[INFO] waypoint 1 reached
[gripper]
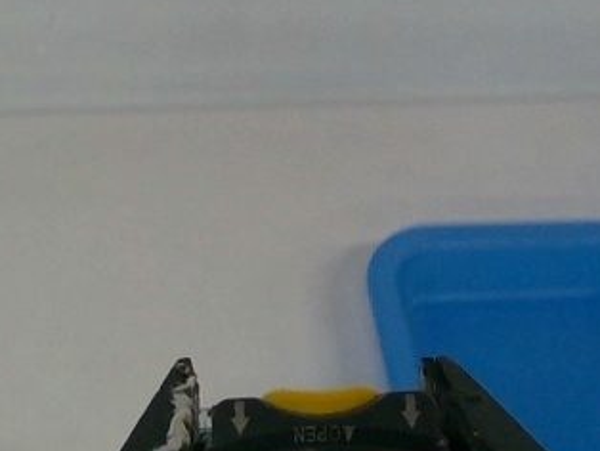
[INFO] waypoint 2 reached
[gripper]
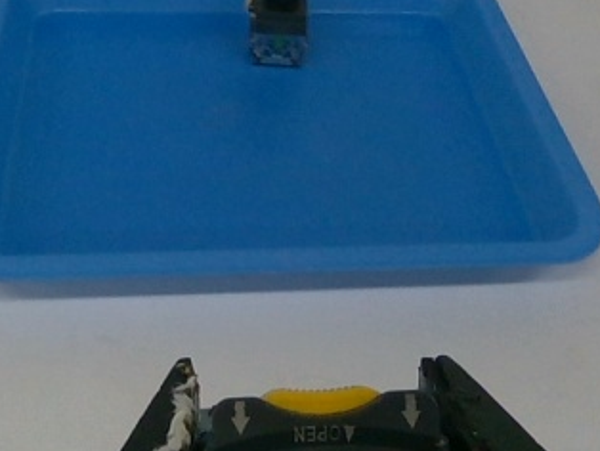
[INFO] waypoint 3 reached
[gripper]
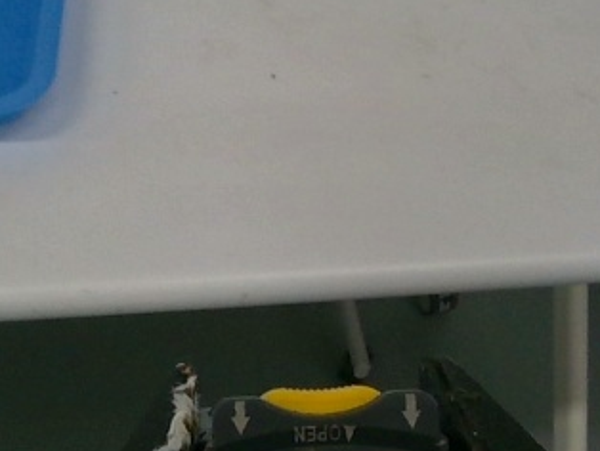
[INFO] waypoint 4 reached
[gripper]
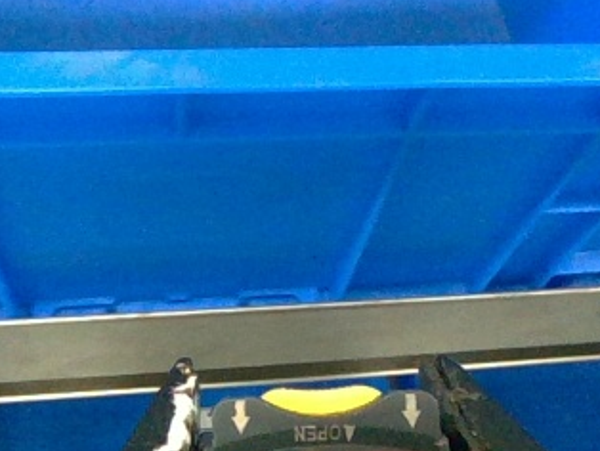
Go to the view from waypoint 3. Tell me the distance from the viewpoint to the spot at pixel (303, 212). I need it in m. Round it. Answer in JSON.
{"estimate_m": 0.42}
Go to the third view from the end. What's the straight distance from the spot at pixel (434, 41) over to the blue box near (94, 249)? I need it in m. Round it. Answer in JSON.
{"estimate_m": 0.28}
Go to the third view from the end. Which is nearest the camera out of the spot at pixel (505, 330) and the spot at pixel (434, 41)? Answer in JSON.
{"estimate": "spot at pixel (505, 330)"}
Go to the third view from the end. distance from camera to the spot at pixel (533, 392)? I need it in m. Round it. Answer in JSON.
{"estimate_m": 0.36}
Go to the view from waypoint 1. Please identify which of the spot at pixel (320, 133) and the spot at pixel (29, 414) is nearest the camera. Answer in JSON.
{"estimate": "spot at pixel (29, 414)"}
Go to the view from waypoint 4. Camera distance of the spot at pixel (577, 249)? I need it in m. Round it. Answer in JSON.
{"estimate_m": 0.32}
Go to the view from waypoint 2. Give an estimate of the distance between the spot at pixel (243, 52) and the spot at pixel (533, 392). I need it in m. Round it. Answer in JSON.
{"estimate_m": 0.27}
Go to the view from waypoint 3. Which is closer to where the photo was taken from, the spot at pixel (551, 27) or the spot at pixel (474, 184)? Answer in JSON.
{"estimate": "spot at pixel (474, 184)"}
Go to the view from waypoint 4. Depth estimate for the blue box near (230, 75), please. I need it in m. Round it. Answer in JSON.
{"estimate_m": 0.20}
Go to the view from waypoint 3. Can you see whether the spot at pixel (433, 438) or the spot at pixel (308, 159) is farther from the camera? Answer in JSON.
{"estimate": "spot at pixel (308, 159)"}
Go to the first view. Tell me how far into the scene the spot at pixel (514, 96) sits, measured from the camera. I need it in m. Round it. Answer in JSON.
{"estimate_m": 0.51}
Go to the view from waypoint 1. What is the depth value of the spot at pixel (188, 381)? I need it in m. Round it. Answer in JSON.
{"estimate_m": 0.09}
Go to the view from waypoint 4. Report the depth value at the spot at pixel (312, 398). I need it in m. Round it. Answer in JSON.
{"estimate_m": 0.09}
